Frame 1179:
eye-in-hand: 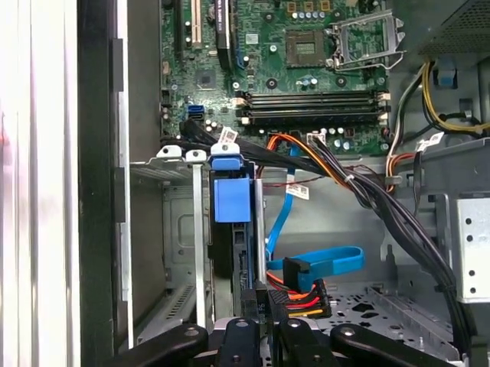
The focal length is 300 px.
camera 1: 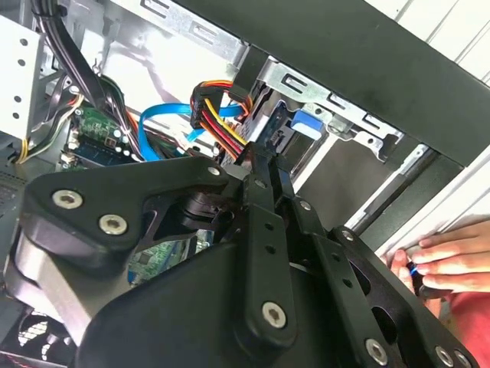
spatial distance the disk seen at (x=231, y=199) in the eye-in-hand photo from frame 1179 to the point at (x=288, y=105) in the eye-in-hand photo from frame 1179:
17.3 cm.
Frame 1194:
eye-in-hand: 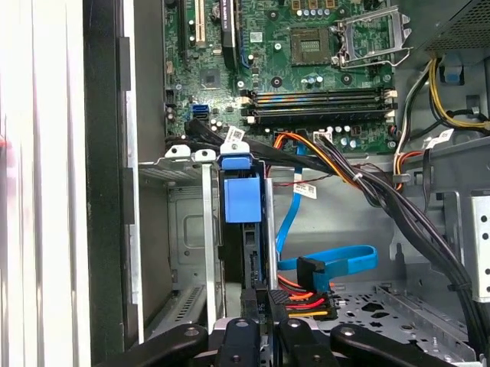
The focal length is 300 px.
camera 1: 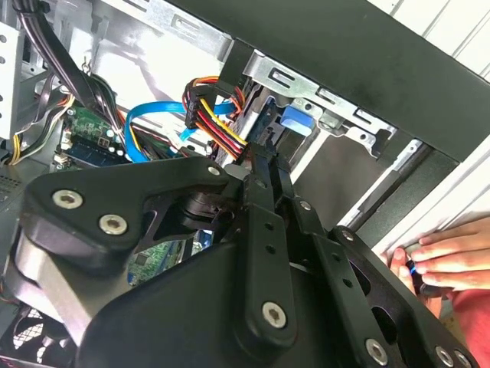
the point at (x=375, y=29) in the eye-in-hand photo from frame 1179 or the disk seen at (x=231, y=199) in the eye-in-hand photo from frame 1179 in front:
The disk seen at (x=231, y=199) in the eye-in-hand photo from frame 1179.
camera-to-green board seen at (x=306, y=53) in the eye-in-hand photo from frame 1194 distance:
32.6 cm.
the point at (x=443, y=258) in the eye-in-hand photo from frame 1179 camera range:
21.2 cm.
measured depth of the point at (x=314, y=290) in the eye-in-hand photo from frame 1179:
18.5 cm.
